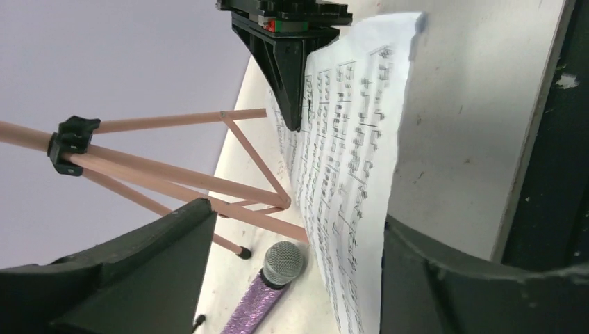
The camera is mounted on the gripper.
Does the small black holder at pixel column 72, row 137 lie within pixel columns 0 to width / 2?
Answer:
Yes
To make 'the purple glitter microphone at pixel column 283, row 259 is ___ the camera than the page at pixel column 340, row 153' false, which would you put in the blank, farther from or closer to?
Answer:
Closer to
If the arm drove the camera straight at either of the purple glitter microphone at pixel column 283, row 259 or the page at pixel column 340, row 153 at the same speed, which would leave more time to stop before impact?
Answer:
The purple glitter microphone
